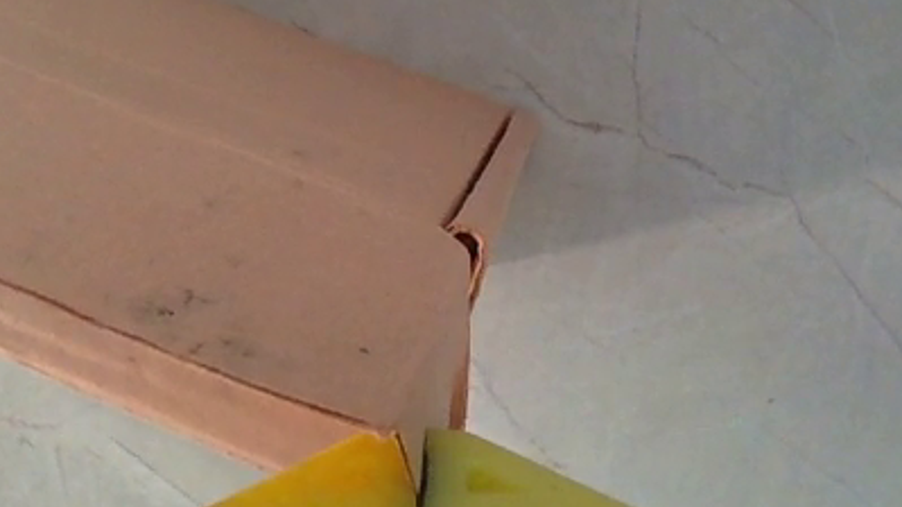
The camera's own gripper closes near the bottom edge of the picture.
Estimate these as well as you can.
**From the jaws, how far left or right is the box near (145, 202)? A rough figure will do.**
0.03 m left

**tcp to the box near (145, 202) along the approach axis, how far
A rough figure will do.**
0.02 m

